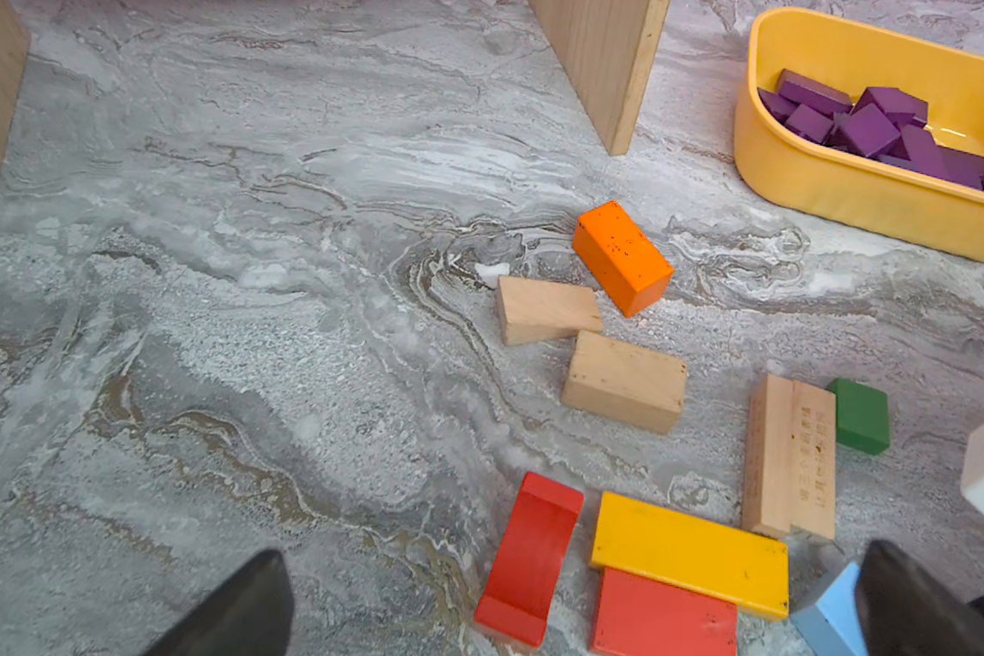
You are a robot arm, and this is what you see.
| three-part fingertip move to the light-blue cube (mm; count left and up and forward as positive) | (-106, -155, 88) |
| Euclidean distance to the purple brick seen at 905,109 from fingertips (mm) | 448 |
